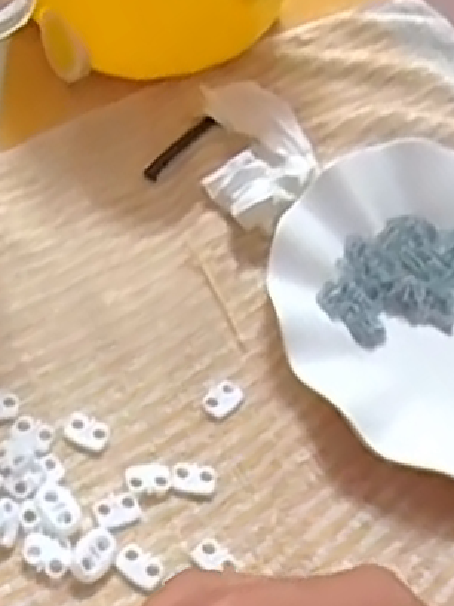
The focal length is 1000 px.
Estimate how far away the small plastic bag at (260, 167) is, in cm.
49.6
